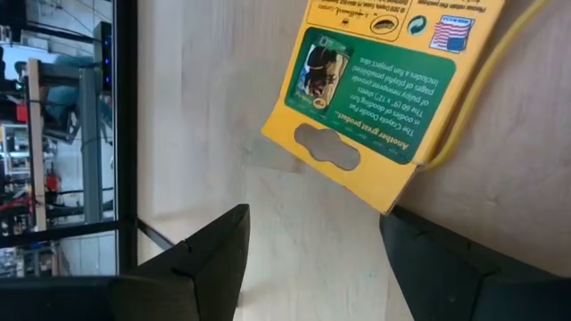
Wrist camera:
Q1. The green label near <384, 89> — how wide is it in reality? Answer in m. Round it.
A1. Roughly 0.03 m.

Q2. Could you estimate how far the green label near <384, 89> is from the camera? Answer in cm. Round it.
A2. Roughly 9 cm.

